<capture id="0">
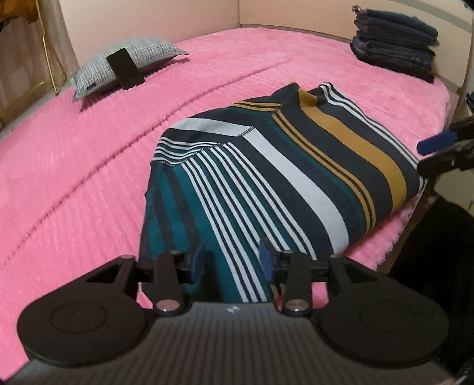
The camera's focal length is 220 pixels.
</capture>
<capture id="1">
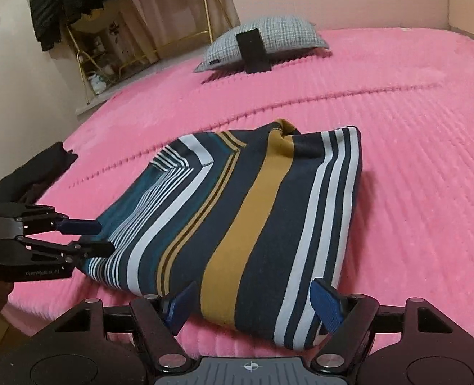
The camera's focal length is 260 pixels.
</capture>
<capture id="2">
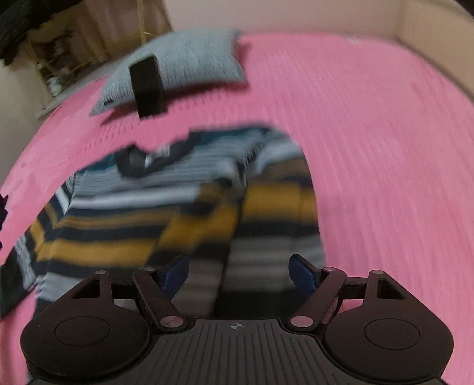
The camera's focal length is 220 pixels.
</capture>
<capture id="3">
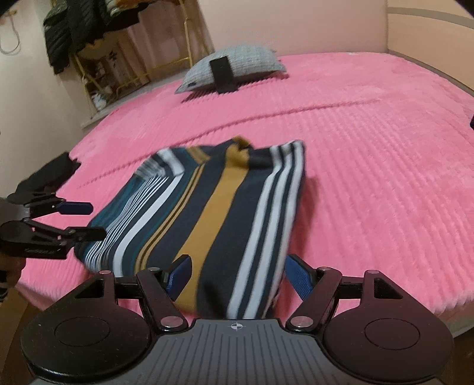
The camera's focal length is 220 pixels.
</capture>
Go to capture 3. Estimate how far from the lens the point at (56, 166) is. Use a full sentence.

In camera coordinates, the point at (56, 166) has a depth of 659 mm.

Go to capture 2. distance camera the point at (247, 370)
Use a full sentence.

By my estimate, the point at (247, 370) is 40 mm from the camera.

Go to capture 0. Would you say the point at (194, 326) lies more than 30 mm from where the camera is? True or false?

True

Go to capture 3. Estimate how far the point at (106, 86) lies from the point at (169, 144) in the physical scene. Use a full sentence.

A string stretched from the point at (169, 144) to the point at (106, 86) would measure 2407 mm.

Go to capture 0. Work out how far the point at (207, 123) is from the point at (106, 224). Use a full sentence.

A straight line from the point at (207, 123) to the point at (106, 224) would be 188 mm long.

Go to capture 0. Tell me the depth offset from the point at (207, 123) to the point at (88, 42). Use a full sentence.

The depth of the point at (88, 42) exceeds that of the point at (207, 123) by 567 mm.

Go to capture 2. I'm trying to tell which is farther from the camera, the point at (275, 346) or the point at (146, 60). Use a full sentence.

Of the point at (275, 346) and the point at (146, 60), the camera is farther from the point at (146, 60).

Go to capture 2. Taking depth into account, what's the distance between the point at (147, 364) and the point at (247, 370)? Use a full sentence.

The actual distance between the point at (147, 364) and the point at (247, 370) is close to 24 mm.

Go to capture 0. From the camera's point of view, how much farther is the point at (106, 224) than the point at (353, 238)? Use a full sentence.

The distance from the camera to the point at (106, 224) exceeds that to the point at (353, 238) by 63 mm.

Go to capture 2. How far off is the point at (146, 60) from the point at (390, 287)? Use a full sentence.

The real-world distance between the point at (390, 287) and the point at (146, 60) is approximately 520 mm.

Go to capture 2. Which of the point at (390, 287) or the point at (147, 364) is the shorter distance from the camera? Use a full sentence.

Checking the point at (390, 287) against the point at (147, 364), the one with less depth is the point at (147, 364).

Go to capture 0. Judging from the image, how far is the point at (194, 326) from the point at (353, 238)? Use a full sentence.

The segment joining the point at (194, 326) and the point at (353, 238) has a length of 173 mm.

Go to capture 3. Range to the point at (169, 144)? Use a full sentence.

Looking through the camera, the point at (169, 144) is about 550 mm away.

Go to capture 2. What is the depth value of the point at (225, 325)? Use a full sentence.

The range from the camera to the point at (225, 325) is 56 mm.

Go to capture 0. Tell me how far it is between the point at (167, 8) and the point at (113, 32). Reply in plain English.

Straight-line distance, the point at (167, 8) to the point at (113, 32): 376 mm.

